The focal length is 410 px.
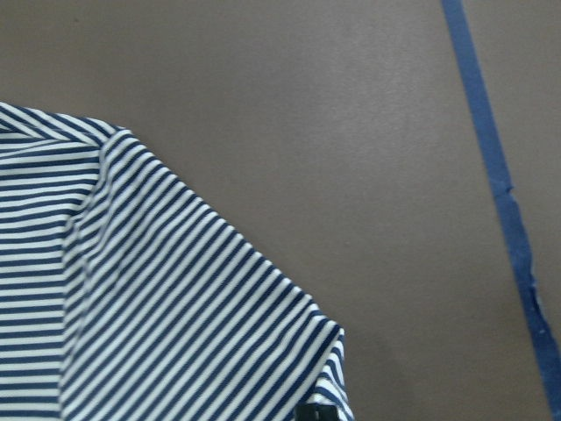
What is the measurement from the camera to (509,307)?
7.09 inches

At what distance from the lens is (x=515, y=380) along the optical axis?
173 millimetres

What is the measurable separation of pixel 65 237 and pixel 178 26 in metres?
0.136

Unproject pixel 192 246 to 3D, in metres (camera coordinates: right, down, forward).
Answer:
(-0.044, 0.019, 0.202)

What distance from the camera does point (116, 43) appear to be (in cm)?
24.4

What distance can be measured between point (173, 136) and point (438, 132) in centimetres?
14.0

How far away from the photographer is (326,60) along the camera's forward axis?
0.221 metres

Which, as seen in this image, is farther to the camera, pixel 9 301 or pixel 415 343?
pixel 9 301

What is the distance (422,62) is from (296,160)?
0.084m

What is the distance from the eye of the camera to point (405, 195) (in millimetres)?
198

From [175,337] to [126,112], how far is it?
0.128m

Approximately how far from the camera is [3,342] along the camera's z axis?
20.1 centimetres

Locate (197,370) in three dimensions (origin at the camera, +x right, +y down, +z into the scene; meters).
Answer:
(-0.039, 0.076, 0.190)

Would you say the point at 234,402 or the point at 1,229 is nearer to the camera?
the point at 234,402

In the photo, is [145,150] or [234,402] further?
[145,150]

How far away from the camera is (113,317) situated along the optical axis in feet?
0.654

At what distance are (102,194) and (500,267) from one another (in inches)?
7.83

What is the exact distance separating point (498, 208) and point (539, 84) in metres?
0.068

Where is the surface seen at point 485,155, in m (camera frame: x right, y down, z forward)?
(0.099, -0.026, 0.197)

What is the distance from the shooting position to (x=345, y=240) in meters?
0.197

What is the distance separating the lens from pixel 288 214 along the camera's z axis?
0.204 m
